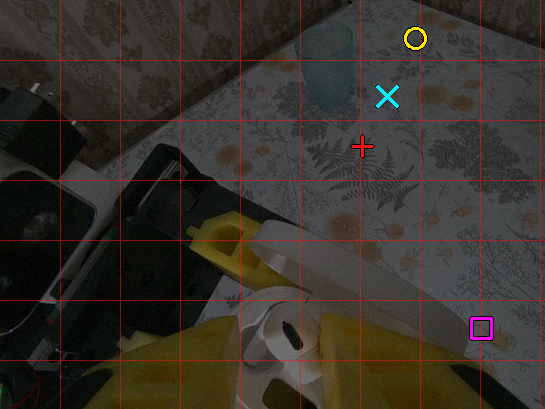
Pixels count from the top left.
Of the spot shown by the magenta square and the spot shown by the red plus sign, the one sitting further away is the spot shown by the red plus sign.
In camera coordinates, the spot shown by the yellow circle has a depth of 536mm.
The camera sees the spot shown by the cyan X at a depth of 486mm.
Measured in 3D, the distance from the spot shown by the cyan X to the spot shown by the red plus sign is 97mm.
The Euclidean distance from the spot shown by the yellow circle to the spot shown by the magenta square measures 449mm.
